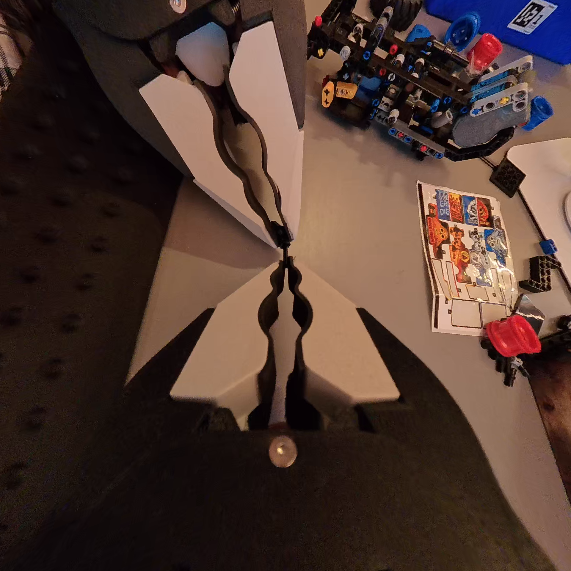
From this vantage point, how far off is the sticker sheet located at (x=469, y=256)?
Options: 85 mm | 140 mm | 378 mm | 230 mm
230 mm
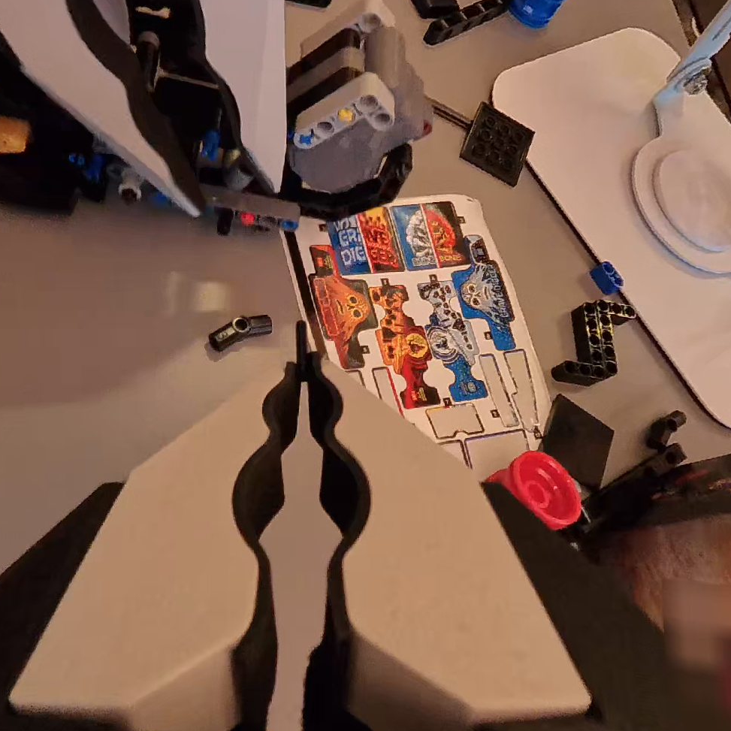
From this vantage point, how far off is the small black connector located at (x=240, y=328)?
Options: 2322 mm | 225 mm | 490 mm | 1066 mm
225 mm
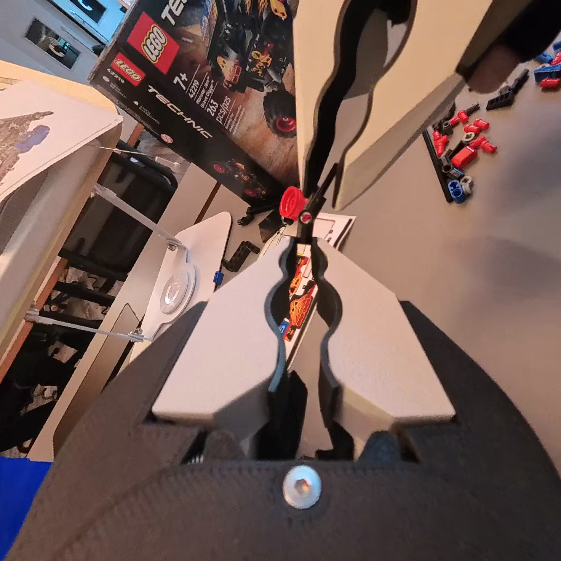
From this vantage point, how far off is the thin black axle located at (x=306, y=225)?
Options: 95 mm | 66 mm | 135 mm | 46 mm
135 mm
